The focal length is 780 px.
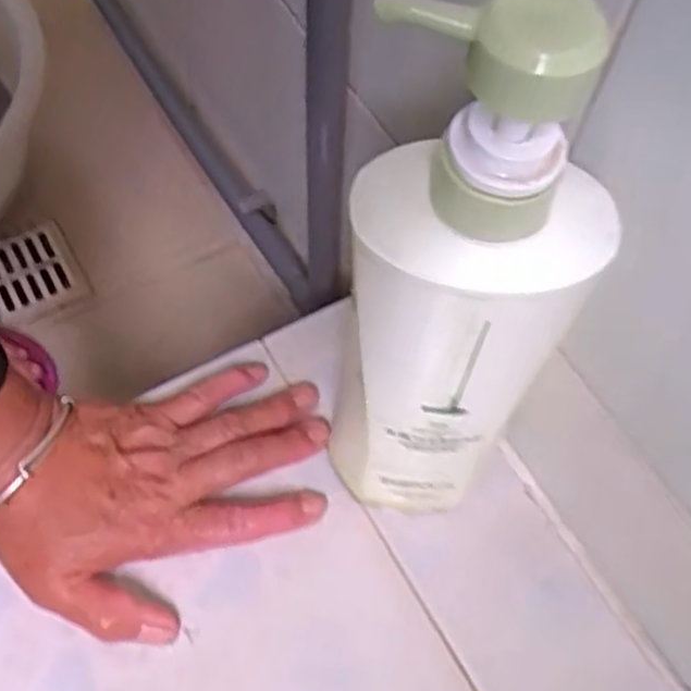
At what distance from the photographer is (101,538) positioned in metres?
0.365

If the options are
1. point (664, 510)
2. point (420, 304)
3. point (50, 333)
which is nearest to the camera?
point (420, 304)

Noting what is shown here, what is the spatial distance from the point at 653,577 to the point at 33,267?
55.4 centimetres

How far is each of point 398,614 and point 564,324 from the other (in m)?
0.196

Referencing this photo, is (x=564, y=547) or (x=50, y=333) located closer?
(x=564, y=547)

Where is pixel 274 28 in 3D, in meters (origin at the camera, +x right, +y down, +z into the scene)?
(-0.041, -0.182, 0.453)

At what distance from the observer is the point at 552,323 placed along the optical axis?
249 mm

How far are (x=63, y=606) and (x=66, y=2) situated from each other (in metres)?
0.592

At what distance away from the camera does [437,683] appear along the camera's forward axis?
14.61 inches

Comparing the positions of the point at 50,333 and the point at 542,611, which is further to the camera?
the point at 50,333

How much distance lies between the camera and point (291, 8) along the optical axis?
1.379 feet

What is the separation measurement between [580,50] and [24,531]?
32.1 centimetres

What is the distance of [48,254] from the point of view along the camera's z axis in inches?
27.11

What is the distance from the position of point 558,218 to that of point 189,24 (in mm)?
458

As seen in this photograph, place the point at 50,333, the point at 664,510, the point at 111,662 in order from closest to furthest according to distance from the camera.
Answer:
the point at 664,510
the point at 111,662
the point at 50,333

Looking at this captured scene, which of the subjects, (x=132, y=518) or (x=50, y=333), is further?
(x=50, y=333)

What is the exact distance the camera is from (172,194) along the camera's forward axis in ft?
2.311

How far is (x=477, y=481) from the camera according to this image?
16.23 inches

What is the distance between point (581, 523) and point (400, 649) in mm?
110

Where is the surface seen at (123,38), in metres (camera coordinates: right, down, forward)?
(-0.197, -0.272, 0.702)

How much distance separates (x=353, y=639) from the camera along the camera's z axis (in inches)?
14.92

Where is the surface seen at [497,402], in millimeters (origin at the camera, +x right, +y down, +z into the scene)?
(59, 22, 299)

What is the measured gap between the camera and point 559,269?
0.225 m
